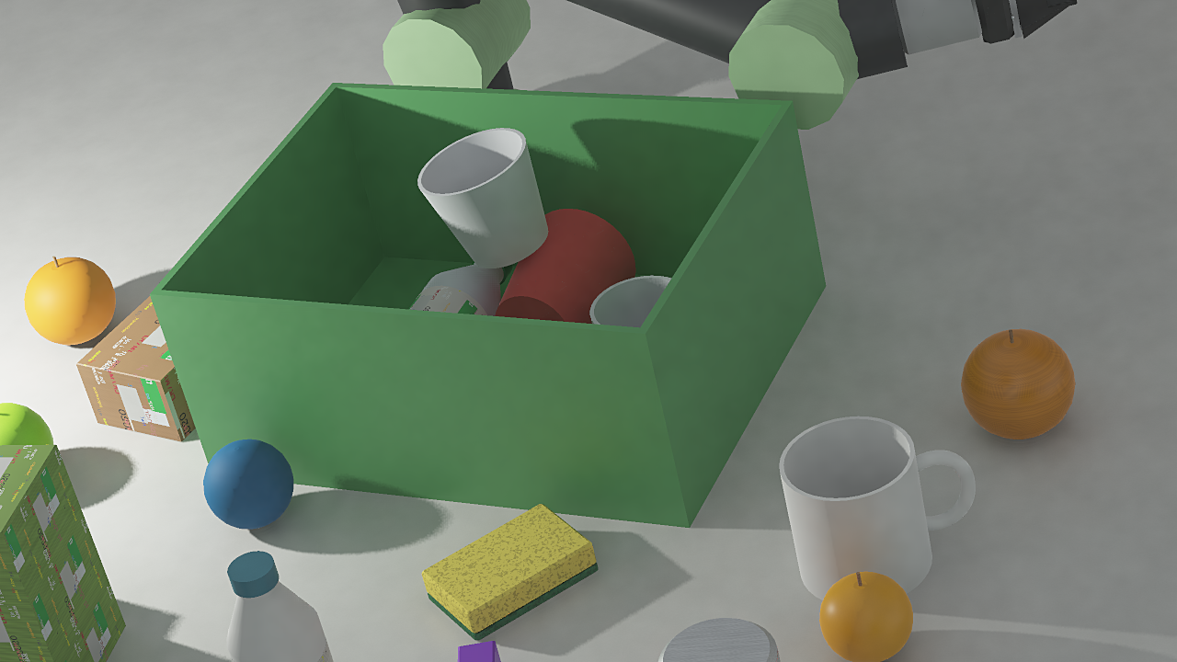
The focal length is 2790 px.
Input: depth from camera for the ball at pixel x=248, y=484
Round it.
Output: About 2.0m
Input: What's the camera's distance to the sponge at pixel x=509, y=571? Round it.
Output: About 1.9m
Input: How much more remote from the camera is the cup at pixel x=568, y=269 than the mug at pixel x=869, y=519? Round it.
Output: About 0.3m
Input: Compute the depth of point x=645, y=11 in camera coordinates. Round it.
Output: About 2.2m
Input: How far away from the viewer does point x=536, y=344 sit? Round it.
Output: About 1.9m
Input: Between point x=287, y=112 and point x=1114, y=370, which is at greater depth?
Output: Point x=287, y=112
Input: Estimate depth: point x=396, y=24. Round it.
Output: About 2.4m
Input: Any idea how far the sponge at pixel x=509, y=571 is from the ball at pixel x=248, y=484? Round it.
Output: About 0.2m
